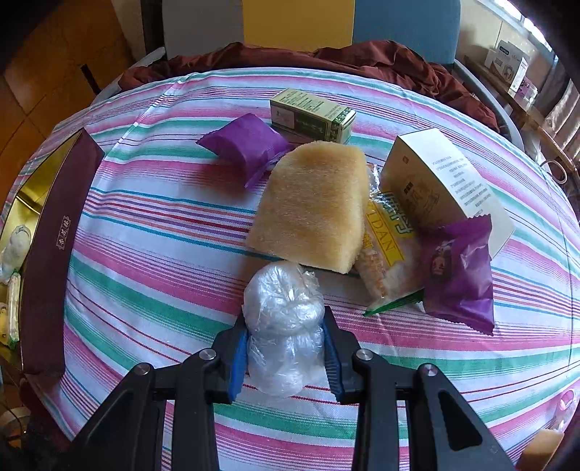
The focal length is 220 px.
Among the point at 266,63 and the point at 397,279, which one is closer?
the point at 397,279

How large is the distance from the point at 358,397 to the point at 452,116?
35.7cm

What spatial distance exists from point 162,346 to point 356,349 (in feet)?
0.387

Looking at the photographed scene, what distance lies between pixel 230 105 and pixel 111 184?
0.161m

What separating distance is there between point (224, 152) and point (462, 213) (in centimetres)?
16.6

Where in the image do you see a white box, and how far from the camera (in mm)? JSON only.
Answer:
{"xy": [446, 188], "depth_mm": 102}

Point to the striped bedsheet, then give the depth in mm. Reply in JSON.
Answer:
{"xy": [145, 254], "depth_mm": 146}

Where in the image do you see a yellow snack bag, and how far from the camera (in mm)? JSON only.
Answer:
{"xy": [388, 250], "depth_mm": 120}

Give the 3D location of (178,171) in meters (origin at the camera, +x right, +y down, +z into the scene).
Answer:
(-0.096, -0.073, 0.174)

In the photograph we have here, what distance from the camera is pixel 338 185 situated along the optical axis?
0.318ft

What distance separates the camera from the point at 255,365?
0.310ft

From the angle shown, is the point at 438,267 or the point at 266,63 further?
the point at 266,63

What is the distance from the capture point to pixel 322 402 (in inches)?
4.25

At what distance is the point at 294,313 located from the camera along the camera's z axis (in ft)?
0.307

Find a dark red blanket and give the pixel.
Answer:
(326,58)

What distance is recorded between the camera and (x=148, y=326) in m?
0.126

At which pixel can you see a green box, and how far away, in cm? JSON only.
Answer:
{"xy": [312, 114], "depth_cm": 15.5}

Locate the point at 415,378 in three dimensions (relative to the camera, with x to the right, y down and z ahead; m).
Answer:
(0.050, 0.048, 0.065)

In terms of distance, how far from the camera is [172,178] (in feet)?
0.563

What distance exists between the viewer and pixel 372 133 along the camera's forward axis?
18.5cm

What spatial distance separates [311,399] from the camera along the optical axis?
0.109 metres

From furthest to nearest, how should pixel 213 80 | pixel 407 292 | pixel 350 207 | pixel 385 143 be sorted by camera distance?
pixel 213 80 > pixel 385 143 > pixel 407 292 > pixel 350 207
